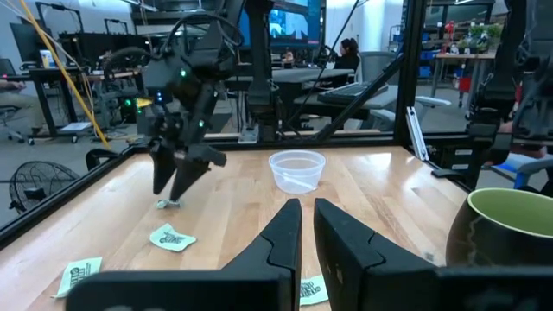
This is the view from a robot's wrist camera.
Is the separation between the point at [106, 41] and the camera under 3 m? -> no
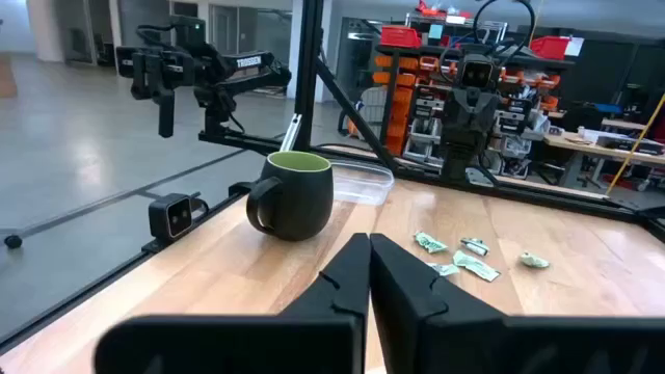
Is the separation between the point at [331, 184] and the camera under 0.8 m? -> yes
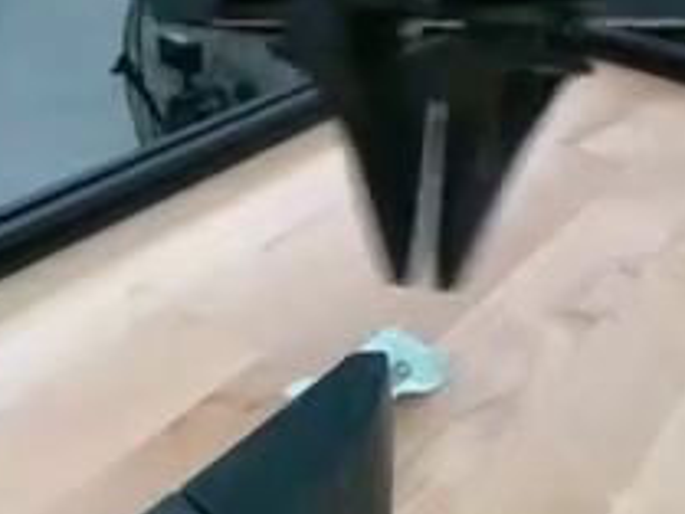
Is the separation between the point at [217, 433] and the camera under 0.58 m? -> yes
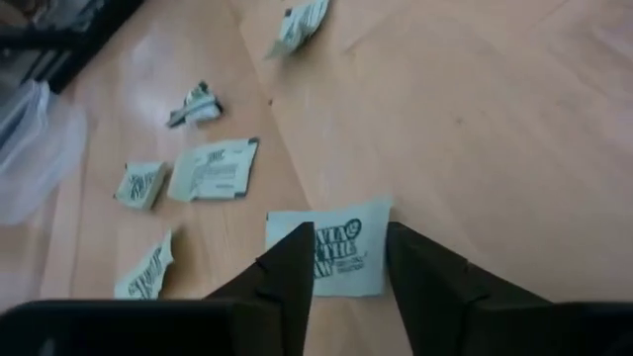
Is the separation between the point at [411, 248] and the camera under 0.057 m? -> no
